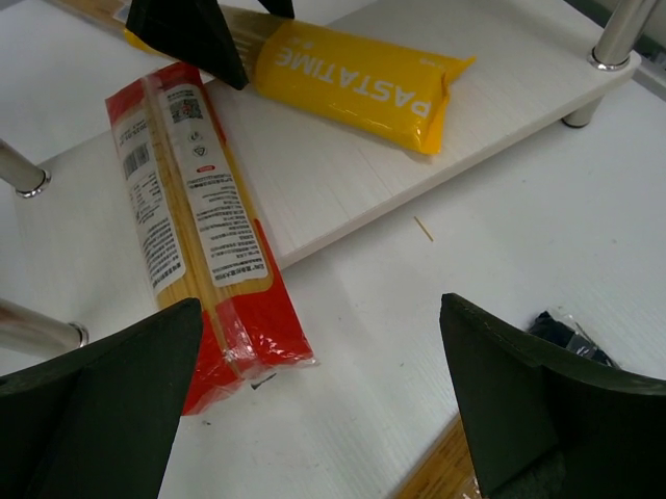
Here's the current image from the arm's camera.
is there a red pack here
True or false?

True.

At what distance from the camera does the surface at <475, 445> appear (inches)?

~4.5 inches.

